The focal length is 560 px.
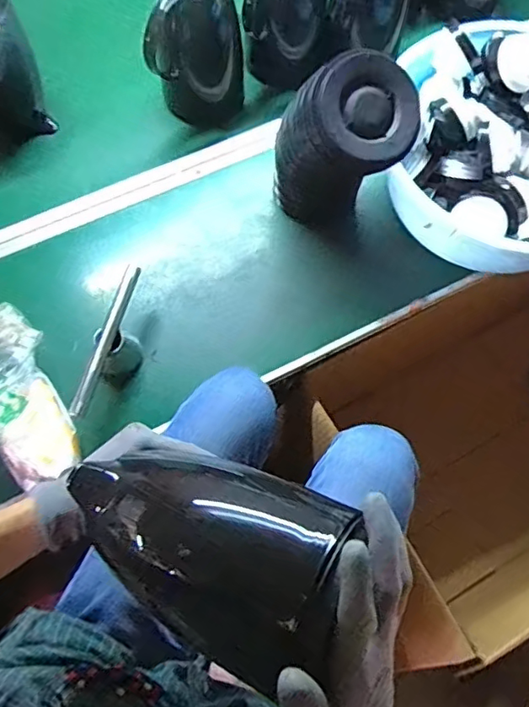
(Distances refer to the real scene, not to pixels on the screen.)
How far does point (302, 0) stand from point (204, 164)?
10.79 inches

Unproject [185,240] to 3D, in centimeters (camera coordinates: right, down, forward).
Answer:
(-11.3, -16.1, 79.9)

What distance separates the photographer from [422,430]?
3.606 ft

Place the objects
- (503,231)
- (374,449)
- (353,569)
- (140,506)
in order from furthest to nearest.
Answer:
(503,231), (374,449), (140,506), (353,569)

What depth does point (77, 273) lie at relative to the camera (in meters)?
0.788

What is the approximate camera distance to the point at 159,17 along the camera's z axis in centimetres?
72.8

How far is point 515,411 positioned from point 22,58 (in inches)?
42.59

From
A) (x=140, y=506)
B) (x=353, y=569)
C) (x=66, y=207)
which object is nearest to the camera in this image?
(x=353, y=569)

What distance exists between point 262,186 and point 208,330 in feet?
0.835

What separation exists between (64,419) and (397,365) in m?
0.659

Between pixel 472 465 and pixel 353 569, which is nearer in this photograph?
pixel 353 569

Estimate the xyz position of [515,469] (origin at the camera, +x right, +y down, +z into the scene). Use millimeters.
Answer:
(492, 227, 1094)

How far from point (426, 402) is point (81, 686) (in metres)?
0.811

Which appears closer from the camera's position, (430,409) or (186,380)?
(186,380)

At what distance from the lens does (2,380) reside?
2.024 ft

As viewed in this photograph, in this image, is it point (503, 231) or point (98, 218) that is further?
point (98, 218)

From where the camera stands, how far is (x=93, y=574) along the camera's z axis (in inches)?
22.64

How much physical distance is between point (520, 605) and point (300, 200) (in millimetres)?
628

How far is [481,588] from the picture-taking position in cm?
97.7

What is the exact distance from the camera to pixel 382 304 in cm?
81.6

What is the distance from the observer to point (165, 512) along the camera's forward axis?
46.8 centimetres

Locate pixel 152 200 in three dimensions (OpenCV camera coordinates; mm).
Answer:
(-167, -226, 828)

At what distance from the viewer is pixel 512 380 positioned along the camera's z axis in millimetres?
1150
